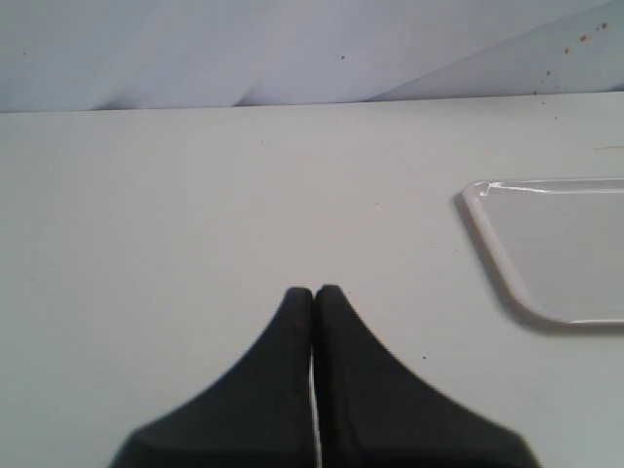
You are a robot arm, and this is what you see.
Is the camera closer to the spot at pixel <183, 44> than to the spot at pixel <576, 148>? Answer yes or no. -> no
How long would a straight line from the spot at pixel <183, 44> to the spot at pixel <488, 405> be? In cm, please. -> 57.6 centimetres
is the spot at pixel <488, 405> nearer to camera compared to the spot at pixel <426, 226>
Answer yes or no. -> yes
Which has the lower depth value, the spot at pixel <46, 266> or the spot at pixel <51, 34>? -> the spot at pixel <46, 266>
